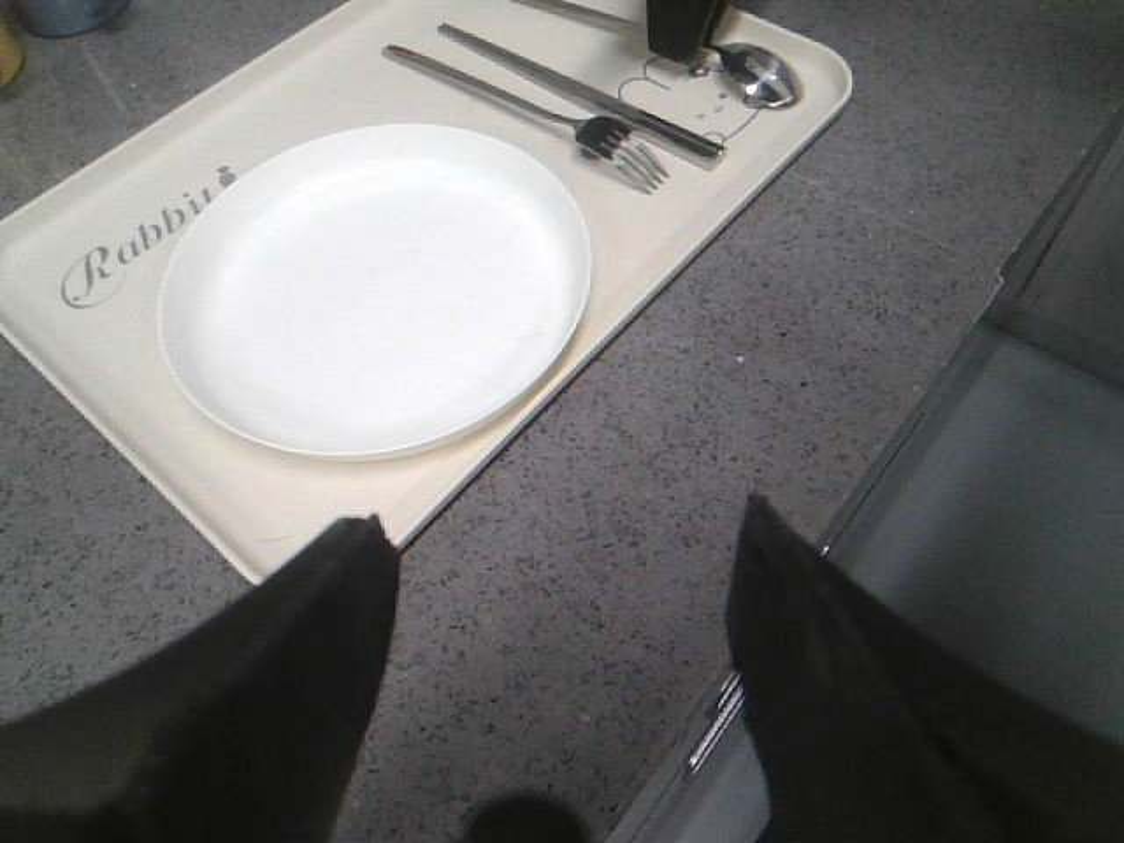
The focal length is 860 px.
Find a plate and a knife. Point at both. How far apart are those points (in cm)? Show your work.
Plate: at (373, 294), depth ~ 38.4 cm
Knife: at (705, 153), depth ~ 42.0 cm
Gap in the image plane ~ 17.0 cm
Depth gap = 42.0 - 38.4 = 3.6 cm
Distance = sqrt(gap in the image plane**2 + depth gap**2) = sqrt(17.0**2 + 3.6**2) = 17.4 cm
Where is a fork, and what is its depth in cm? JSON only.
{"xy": [603, 136], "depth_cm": 41.8}
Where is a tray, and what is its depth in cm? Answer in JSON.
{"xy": [88, 250], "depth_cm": 41.2}
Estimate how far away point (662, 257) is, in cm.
38.8
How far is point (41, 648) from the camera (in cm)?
30.8
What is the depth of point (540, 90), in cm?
45.9
